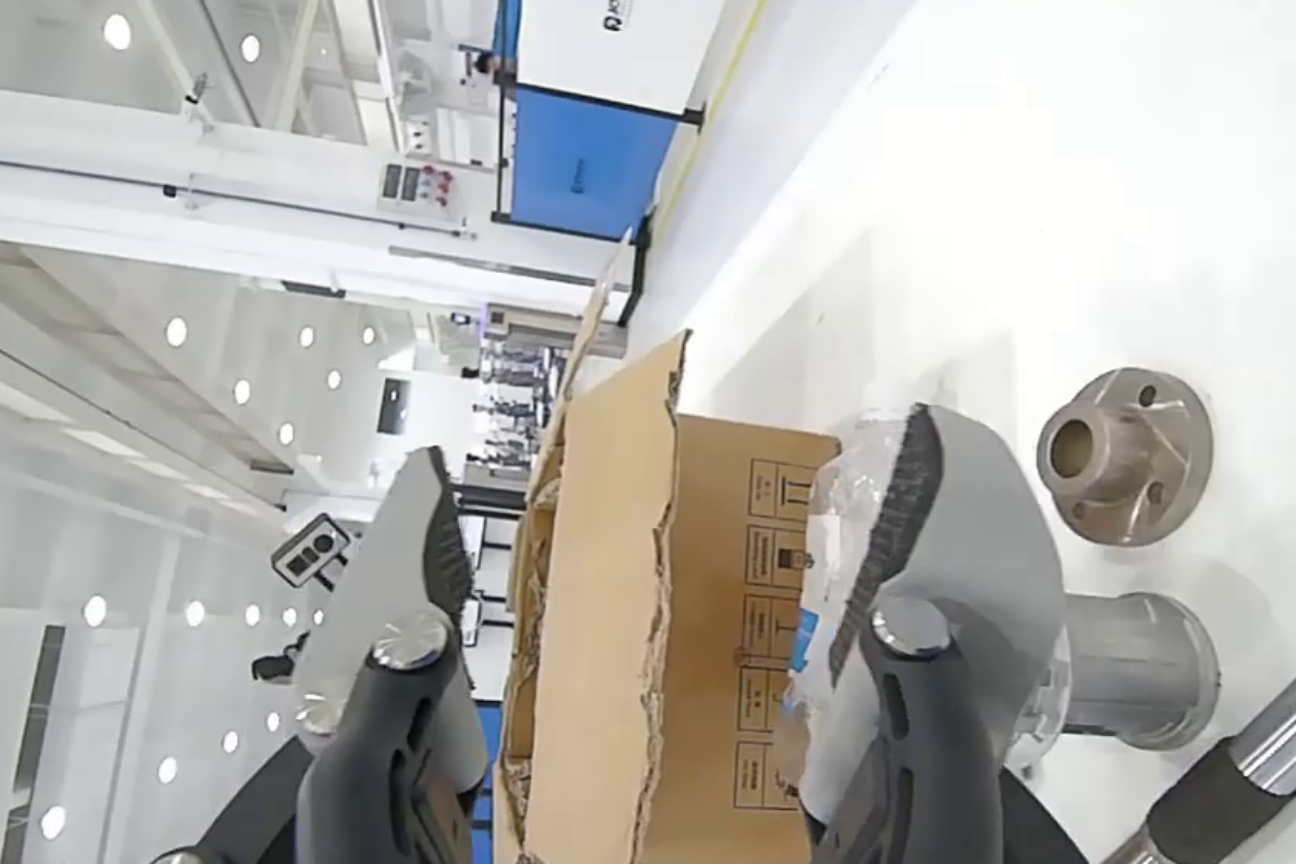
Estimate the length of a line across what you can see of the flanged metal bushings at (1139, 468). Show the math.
Real size ≈ 4.6 cm
Edge pixels: (1079, 393), (1182, 522)
Apparent size = √((1182 - 1079)² + (522 - 393)²) = 165 px
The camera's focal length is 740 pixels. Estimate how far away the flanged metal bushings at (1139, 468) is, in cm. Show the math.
Depth = focal length × real size / apparent size = 740 × 4.6 / 165 = 20.6 cm
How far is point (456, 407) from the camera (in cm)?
594.4
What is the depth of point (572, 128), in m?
3.86
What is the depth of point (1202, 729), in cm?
18.8
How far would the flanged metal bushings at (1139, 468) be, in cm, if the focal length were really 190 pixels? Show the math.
Depth = focal length × real size / apparent size = 190 × 4.6 / 165 = 5.3 cm
